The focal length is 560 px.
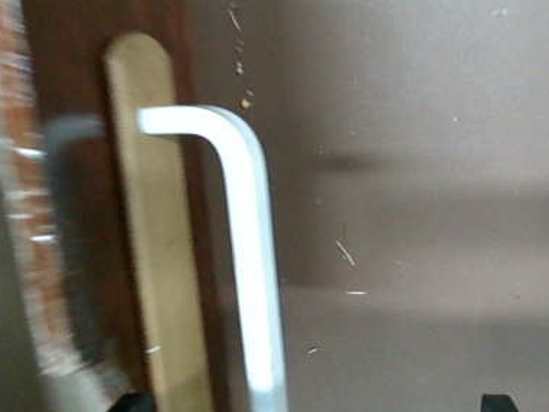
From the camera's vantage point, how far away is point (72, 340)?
155 millimetres

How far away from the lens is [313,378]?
0.343 m

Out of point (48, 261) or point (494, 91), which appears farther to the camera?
point (494, 91)

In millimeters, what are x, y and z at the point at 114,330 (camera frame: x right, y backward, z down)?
(-45, -166, 35)

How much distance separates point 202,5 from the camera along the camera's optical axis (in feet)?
1.034

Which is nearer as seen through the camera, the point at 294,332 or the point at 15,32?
the point at 15,32

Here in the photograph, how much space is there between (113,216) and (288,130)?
16.2 cm

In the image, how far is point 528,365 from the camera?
0.959 feet

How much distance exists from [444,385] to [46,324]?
235mm

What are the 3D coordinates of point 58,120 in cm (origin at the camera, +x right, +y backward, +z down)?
(-5.5, -15.3, -2.2)

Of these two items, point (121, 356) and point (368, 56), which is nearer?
point (121, 356)

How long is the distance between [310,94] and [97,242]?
0.173 meters

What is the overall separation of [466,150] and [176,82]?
6.25 inches

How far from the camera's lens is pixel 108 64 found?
16.7cm

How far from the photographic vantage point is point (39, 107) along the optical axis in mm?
149

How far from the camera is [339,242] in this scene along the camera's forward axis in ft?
1.041

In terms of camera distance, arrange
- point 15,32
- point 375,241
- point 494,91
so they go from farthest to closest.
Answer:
point 375,241 → point 494,91 → point 15,32

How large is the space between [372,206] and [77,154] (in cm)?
18.2

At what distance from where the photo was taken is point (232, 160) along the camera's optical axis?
0.150 meters

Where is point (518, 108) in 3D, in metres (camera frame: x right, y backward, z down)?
(0.122, -0.265, -0.049)

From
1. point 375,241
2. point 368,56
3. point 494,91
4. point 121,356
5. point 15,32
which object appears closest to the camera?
point 15,32

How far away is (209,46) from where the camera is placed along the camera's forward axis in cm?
32.0

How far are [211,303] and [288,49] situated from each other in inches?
6.27
